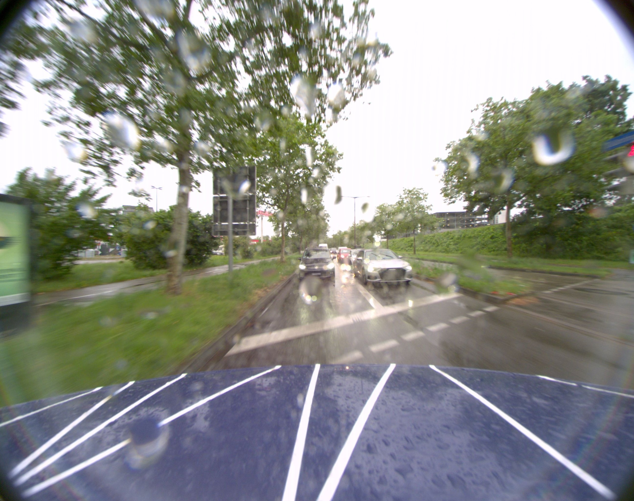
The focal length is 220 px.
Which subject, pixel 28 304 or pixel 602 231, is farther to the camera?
pixel 602 231

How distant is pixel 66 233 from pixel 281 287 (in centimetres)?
875

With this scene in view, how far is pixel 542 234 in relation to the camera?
2337cm

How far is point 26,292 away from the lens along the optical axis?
3.96m

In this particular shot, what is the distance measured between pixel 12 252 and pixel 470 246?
4924cm

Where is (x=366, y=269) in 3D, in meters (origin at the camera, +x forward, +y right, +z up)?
(8.85, 1.92, -0.68)

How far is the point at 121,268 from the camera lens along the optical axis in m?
15.2

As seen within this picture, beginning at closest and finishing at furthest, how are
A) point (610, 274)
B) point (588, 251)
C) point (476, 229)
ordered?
1. point (610, 274)
2. point (588, 251)
3. point (476, 229)

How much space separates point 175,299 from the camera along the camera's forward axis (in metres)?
5.46

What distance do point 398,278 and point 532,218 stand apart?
23371 mm

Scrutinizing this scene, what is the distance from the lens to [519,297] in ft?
19.6

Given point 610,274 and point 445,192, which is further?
point 445,192

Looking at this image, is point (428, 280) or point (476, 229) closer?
point (428, 280)

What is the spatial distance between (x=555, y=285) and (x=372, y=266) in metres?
7.77

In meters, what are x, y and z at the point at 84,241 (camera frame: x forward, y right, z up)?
(10.12, -10.61, 0.52)

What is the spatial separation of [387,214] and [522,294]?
148 ft

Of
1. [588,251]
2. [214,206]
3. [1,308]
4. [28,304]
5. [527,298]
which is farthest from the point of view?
[588,251]

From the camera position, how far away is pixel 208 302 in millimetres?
5941

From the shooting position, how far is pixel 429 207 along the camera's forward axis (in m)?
34.7

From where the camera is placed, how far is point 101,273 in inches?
511

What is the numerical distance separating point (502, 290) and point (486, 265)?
13603mm

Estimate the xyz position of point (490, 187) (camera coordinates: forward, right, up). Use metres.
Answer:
(18.14, 14.03, 5.34)

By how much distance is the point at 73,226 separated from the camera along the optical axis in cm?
921
